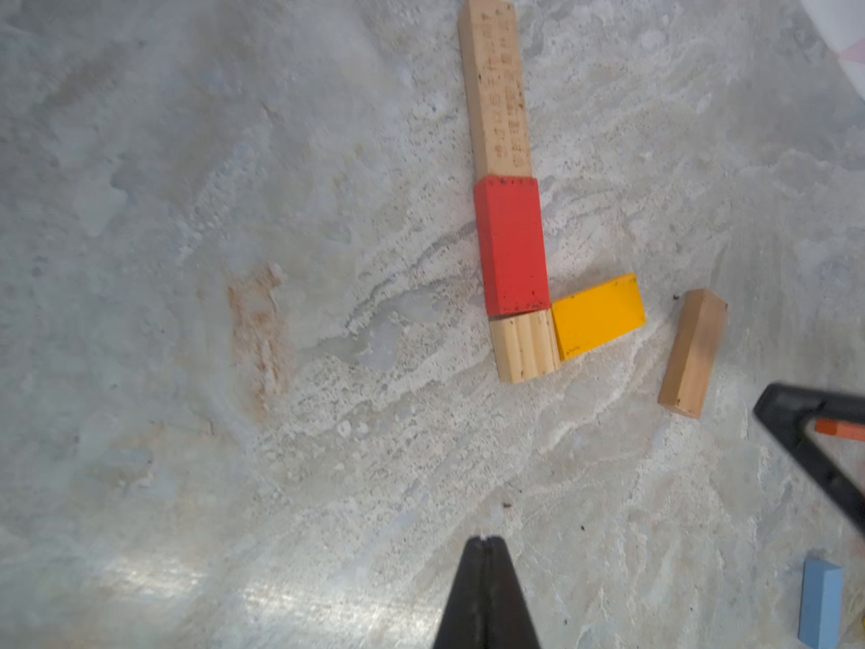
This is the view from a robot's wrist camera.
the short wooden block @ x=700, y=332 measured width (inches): 1
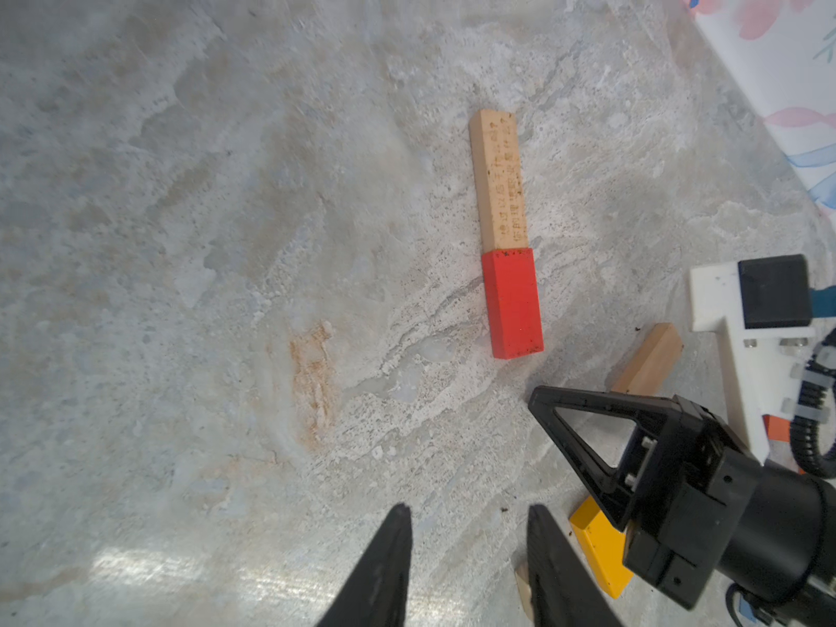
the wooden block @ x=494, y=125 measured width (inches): 1
